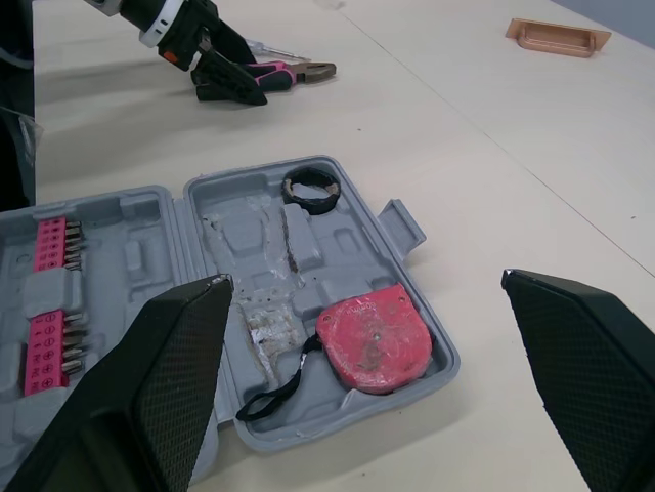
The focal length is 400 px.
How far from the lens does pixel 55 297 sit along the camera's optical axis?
222 millimetres

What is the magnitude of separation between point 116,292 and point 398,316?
16.7 cm

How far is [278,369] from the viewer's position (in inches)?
8.48

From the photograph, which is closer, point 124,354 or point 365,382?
point 124,354

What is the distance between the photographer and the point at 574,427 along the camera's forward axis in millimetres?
75

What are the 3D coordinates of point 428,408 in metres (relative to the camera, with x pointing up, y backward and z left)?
(-0.087, -0.219, -0.054)

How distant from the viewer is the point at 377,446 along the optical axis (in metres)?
0.20

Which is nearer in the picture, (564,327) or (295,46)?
(564,327)

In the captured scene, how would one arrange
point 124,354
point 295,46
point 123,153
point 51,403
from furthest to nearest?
point 295,46 > point 123,153 > point 51,403 > point 124,354

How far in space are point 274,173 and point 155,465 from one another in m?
0.27

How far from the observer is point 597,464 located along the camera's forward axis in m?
0.07

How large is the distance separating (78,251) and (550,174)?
0.39 metres

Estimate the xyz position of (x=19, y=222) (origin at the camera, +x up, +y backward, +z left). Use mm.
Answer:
(16, -262, 202)

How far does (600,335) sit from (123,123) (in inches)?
16.09

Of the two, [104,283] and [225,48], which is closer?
[104,283]

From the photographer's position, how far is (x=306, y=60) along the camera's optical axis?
1.595 ft

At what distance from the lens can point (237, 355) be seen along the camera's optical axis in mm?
212

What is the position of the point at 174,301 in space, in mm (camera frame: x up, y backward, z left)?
(-10, -75, 29)

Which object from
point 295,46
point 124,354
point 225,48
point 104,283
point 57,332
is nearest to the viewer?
point 124,354

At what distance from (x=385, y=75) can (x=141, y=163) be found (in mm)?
299

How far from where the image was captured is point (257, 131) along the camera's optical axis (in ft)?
1.25

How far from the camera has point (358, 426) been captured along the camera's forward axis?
210 millimetres

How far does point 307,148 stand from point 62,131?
0.22m
